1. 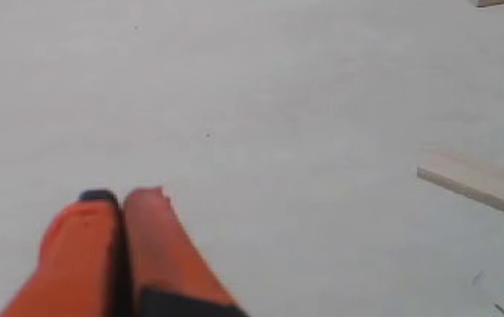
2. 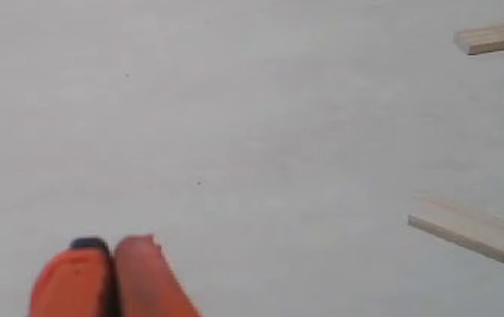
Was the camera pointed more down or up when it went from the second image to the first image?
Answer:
down
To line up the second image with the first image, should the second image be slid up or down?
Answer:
up
